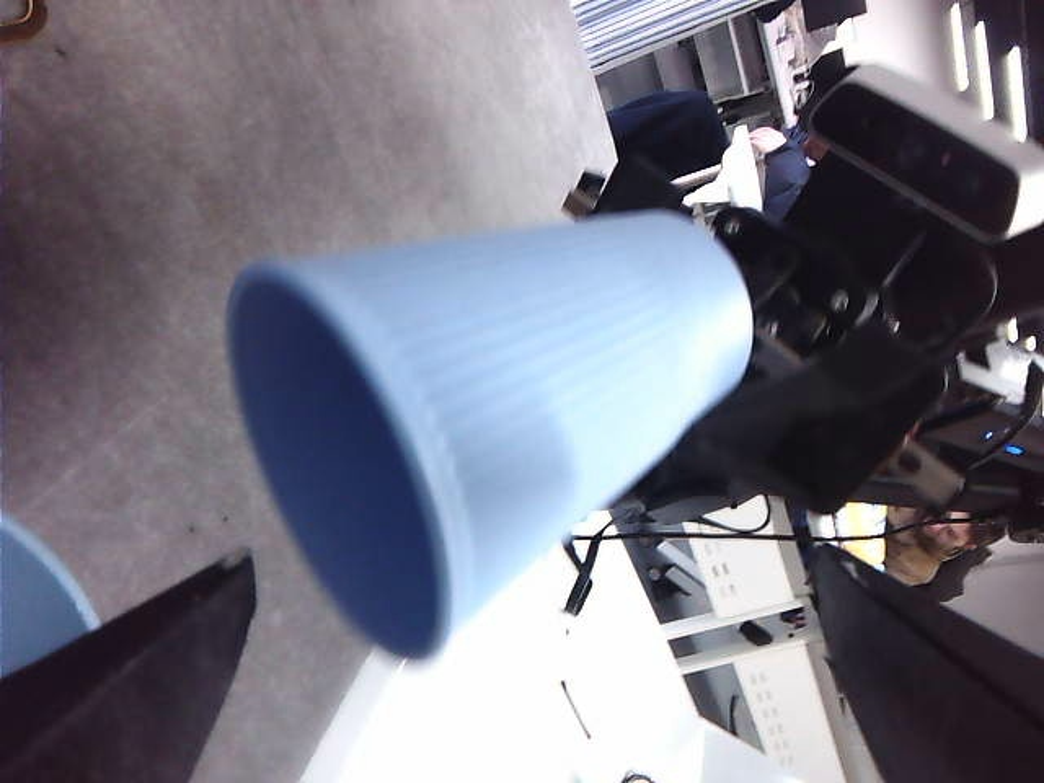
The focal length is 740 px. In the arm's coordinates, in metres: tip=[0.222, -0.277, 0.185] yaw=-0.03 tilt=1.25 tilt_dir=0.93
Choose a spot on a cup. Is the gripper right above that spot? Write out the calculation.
Cup: at (491, 410)
Where the gripper would land: left of the image
Error right in the image ≈ -0.030 m (measured in the arm's xy plane; from this camera angle, the point appears right of the landing spot)
Error up in the image ≈ 0.013 m
Image right, in the arm's axes = (cos(yaw), sin(yaw)) = (cos(-0.03), sin(-0.03)) = (1.000, -0.030)
Image up, in the arm's axes = (-sin(yaw), cos(yaw)) = (0.030, 1.000)
Move = error right × image right + error up × image up = -0.030 × (1.000, -0.030) + 0.013 × (0.030, 1.000) = (-0.030, 0.014) m
Goal = tip + move = (0.222, -0.277) + (-0.030, 0.014) = (0.192, -0.263) m
Distance to move = √((-0.030)² + 0.014²) = 0.033 m
Lined up (within 0.02 m)? 0.033 ≥ 0.02, so no
